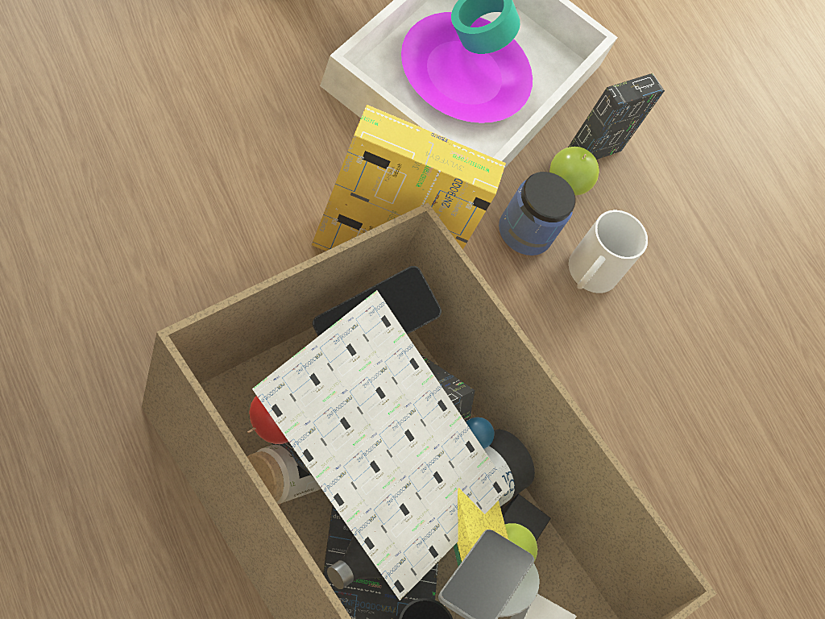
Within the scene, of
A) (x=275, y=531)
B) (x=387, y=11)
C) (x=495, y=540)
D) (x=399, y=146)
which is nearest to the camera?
(x=275, y=531)

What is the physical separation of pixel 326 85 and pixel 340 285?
417mm

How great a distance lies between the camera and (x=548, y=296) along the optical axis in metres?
1.866

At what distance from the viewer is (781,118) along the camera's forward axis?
2.174 metres

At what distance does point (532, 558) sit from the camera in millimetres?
1473

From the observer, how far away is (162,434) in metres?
1.588

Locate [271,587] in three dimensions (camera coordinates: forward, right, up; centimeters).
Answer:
(148.8, -16.8, -33.2)

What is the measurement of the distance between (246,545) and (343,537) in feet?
0.481

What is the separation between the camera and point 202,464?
1.503 m

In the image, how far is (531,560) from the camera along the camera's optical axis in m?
1.469

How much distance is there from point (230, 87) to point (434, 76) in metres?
0.333

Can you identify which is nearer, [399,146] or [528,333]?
[399,146]

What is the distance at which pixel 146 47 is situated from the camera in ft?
6.172

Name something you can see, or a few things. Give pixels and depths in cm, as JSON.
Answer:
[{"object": "mug", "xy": [600, 262], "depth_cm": 180.6}, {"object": "box", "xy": [406, 180], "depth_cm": 160.9}]

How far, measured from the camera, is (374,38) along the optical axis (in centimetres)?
195.6

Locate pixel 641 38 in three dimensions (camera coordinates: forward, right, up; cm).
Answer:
(217.2, 40.0, 47.3)

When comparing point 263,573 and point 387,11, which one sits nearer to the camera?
point 263,573

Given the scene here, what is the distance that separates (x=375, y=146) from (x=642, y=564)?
2.035 feet
